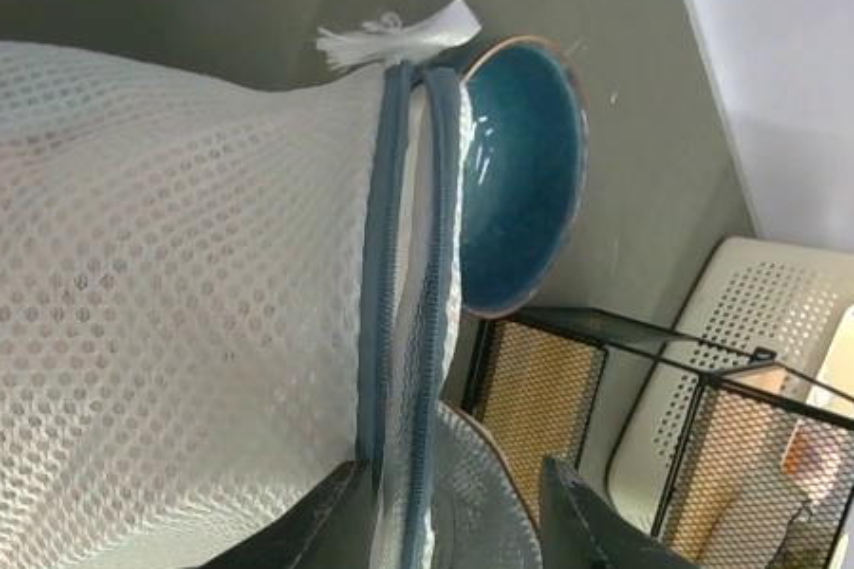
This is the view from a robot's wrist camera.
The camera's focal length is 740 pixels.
Projected onto the approach axis, the distance from the fingertips to the blue bowl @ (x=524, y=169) comes to 11.5 inches.
Projected onto the approach axis, the distance from the fingertips to the laundry bag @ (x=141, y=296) comes to 1.0 inches.
To line up with the laundry bag, the gripper must shift left.
To center on the blue bowl, the arm must translate right.
